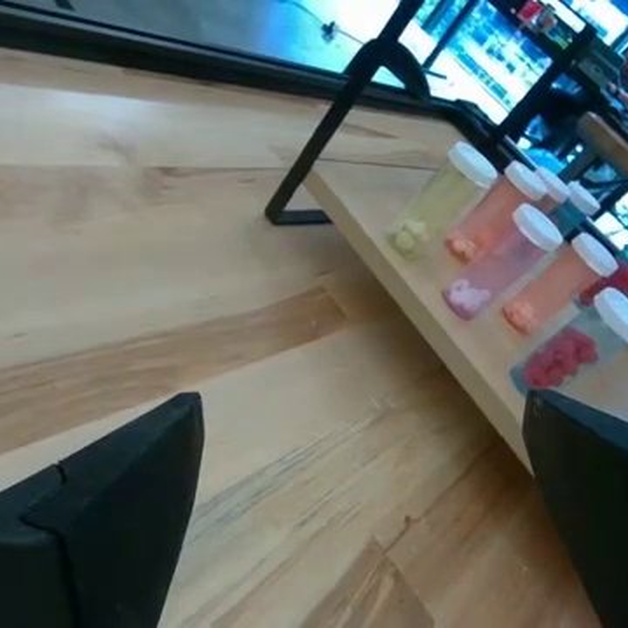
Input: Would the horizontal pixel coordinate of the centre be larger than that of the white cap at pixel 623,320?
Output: no
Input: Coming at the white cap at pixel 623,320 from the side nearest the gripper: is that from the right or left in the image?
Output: left
